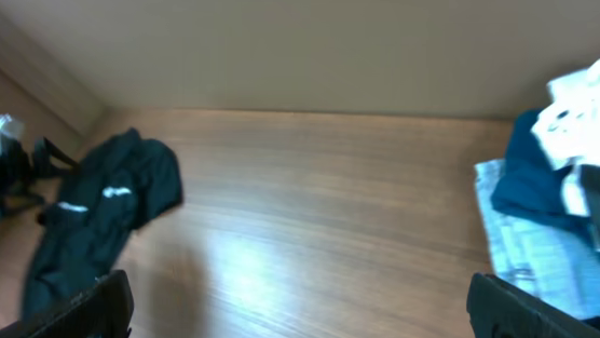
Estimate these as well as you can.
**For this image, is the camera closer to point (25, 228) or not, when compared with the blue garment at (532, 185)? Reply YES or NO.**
NO

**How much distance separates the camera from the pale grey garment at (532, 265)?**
360mm

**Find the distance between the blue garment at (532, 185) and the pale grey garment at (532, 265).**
86mm

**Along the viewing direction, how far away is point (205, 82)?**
740mm

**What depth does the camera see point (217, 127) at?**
790mm

